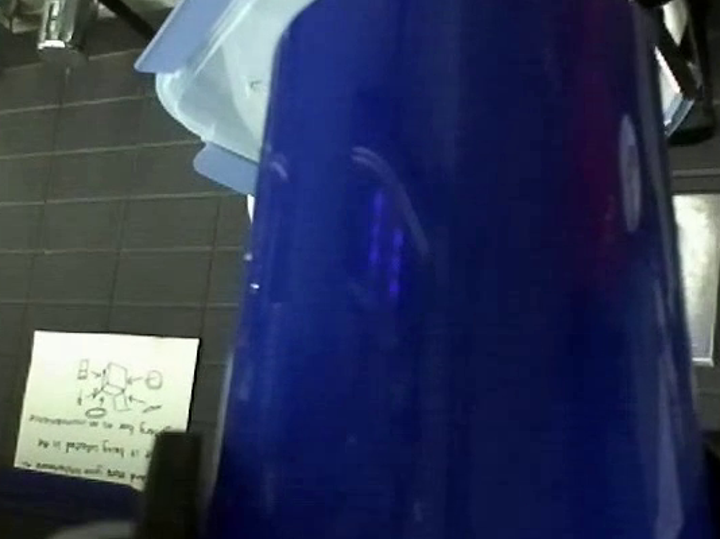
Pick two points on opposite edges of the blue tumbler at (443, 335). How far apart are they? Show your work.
Real span ≈ 6.2 cm
Edges: (236, 336), (685, 334)
Span in the image = √((685 − 236)² + (336 − 334)²) = 449 px
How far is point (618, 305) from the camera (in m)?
0.128
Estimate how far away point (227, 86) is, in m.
0.520
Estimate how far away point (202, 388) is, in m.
0.777
